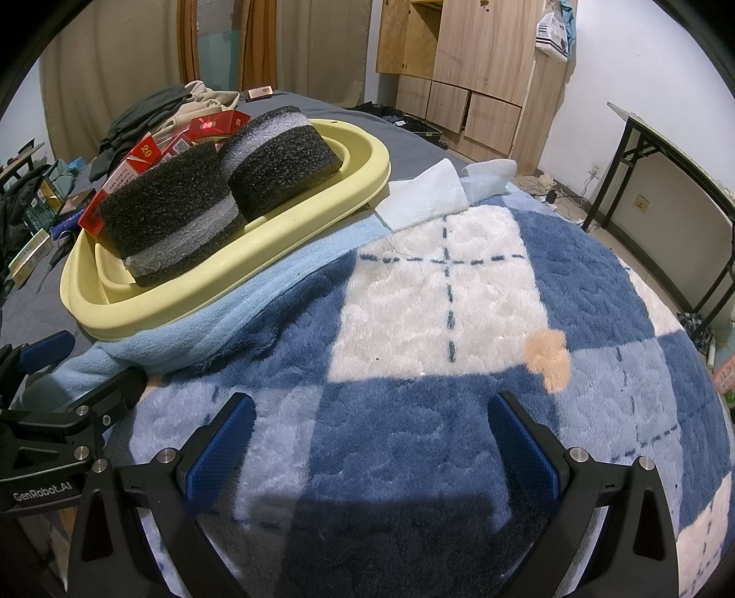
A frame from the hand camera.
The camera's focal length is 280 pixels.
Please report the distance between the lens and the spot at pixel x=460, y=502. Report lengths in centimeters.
It's about 8.1 centimeters away.

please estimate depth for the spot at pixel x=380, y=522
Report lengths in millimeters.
About 78 millimeters.

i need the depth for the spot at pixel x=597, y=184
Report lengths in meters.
Approximately 1.200 meters.

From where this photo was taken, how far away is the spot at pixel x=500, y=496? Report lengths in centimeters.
I'd say 8.1 centimeters.

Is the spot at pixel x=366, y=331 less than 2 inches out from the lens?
no

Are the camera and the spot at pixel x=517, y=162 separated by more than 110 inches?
no

